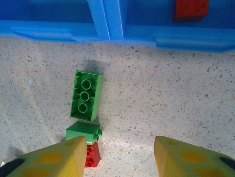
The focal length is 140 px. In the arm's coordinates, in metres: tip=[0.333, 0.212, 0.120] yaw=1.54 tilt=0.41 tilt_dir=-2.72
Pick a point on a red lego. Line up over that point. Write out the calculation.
Red lego: pixel (92, 155)
Spot straight below the gripper: (134, 108)
Offset right in the picture ≈ -0.056 m
Offset up in the picture ≈ -0.065 m
Picture right, in the arm's axes = (cos(yaw), sin(yaw)) = (cos(1.54), sin(1.54)) = (0.031, 1.000)
Picture up, in the arm's axes = (-sin(yaw), cos(yaw)) = (-1.000, 0.031)
Move = offset right × picture right + offset up × picture up = -0.056 × (0.031, 1.000) + (-0.065) × (-1.000, 0.031) = (0.063, -0.058) m
Goal = tip + move = (0.333, 0.212) + (0.063, -0.058) = (0.396, 0.154) m
Distance to move = √(0.063² + (-0.058)²) = 0.086 m
Lined up before moving (within 0.02 m)? 0.086 ≥ 0.02, so no
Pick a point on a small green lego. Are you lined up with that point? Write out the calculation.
Small green lego: pixel (83, 132)
Spot straight below the gripper: (134, 108)
Offset right in the picture ≈ -0.063 m
Offset up in the picture ≈ -0.028 m
Picture right, in the arm's axes = (cos(yaw), sin(yaw)) = (cos(1.54), sin(1.54)) = (0.031, 1.000)
Picture up, in the arm's axes = (-sin(yaw), cos(yaw)) = (-1.000, 0.031)
Move = offset right × picture right + offset up × picture up = -0.063 × (0.031, 1.000) + (-0.028) × (-1.000, 0.031) = (0.026, -0.064) m
Goal = tip + move = (0.333, 0.212) + (0.026, -0.064) = (0.359, 0.148) m
Distance to move = √(0.026² + (-0.064)²) = 0.069 m
Lined up (within 0.02 m)? 0.069 ≥ 0.02, so no
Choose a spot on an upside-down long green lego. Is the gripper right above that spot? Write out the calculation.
Upside-down long green lego: pixel (86, 96)
Spot straight below the gripper: (134, 108)
Offset right in the picture ≈ -0.064 m
Offset up in the picture ≈ 0.018 m
Picture right, in the arm's axes = (cos(yaw), sin(yaw)) = (cos(1.54), sin(1.54)) = (0.031, 1.000)
Picture up, in the arm's axes = (-sin(yaw), cos(yaw)) = (-1.000, 0.031)
Move = offset right × picture right + offset up × picture up = -0.064 × (0.031, 1.000) + 0.018 × (-1.000, 0.031) = (-0.020, -0.063) m
Goal = tip + move = (0.333, 0.212) + (-0.020, -0.063) = (0.313, 0.149) m
Distance to move = √((-0.020)² + (-0.063)²) = 0.066 m
Lined up (within 0.02 m)? 0.066 ≥ 0.02, so no
